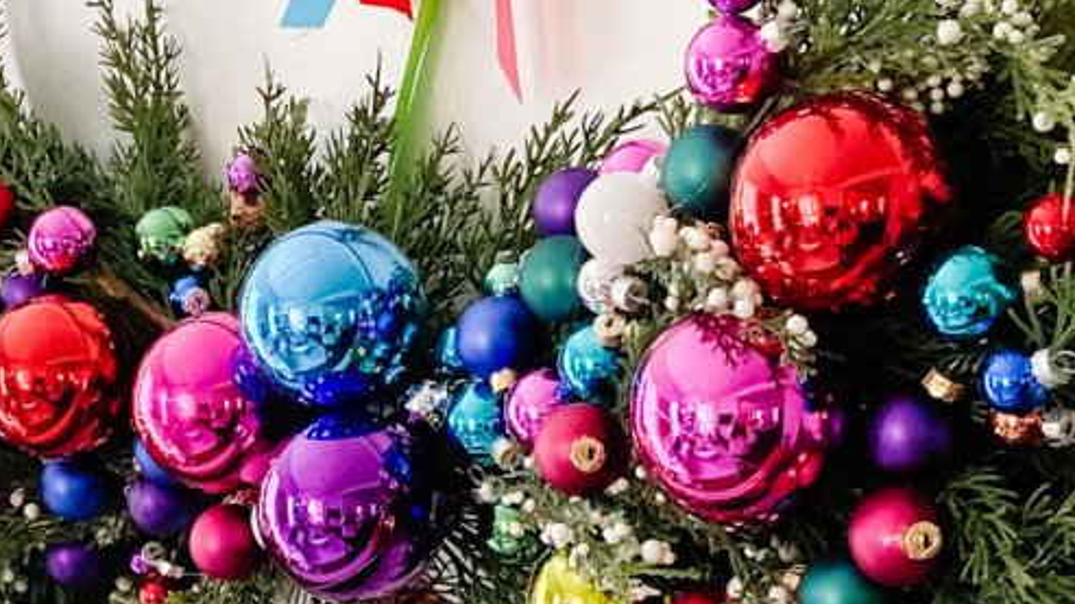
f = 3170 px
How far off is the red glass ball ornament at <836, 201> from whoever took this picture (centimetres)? 78.1 cm
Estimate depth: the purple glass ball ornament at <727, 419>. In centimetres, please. 79.1 cm
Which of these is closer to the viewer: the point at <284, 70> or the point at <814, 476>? the point at <814, 476>
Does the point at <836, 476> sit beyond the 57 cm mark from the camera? yes
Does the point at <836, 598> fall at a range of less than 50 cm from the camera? no
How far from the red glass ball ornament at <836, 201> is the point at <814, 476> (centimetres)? 7.2 cm
